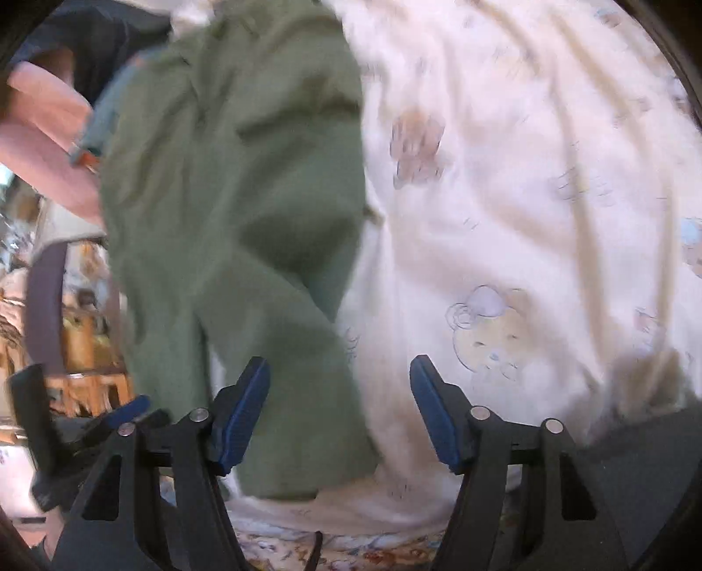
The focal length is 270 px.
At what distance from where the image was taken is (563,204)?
113 mm

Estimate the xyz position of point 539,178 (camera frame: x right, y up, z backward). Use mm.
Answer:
(124, 72, -124)

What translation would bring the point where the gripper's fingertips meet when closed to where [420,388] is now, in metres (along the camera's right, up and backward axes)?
(0.030, -0.001, 0.032)

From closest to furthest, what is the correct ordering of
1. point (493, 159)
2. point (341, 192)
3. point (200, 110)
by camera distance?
1. point (493, 159)
2. point (341, 192)
3. point (200, 110)

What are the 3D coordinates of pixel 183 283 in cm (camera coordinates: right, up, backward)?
(-17.0, 1.1, -25.7)

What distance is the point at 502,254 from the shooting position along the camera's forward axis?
133mm

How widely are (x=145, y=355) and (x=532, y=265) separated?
0.417 m

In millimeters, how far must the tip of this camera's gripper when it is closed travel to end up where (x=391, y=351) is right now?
36

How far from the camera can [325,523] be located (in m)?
0.166

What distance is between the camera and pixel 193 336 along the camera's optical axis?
23.9cm

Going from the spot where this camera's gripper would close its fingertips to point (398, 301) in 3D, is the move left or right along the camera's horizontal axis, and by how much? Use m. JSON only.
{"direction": "right", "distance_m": 0.033}

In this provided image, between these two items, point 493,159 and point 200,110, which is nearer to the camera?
point 493,159

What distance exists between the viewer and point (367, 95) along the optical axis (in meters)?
0.197

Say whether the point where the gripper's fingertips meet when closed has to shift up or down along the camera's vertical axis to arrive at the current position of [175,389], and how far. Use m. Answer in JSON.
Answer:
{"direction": "down", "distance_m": 0.073}

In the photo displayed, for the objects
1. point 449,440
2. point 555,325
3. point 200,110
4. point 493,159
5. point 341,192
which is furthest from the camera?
point 200,110

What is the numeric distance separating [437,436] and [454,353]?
0.220 ft

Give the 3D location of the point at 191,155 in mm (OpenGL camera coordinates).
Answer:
(-186, 170, -266)

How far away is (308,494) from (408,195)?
0.761 feet

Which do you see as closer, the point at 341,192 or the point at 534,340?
the point at 534,340

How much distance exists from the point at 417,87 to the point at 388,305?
18.8 cm

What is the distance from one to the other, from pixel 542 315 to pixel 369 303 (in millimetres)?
103

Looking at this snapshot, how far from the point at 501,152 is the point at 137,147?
0.452 metres

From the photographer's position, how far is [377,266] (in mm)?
172

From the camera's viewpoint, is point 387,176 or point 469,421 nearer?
point 469,421

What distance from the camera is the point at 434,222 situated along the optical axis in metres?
0.161

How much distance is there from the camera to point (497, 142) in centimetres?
14.1

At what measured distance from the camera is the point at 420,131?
0.570ft
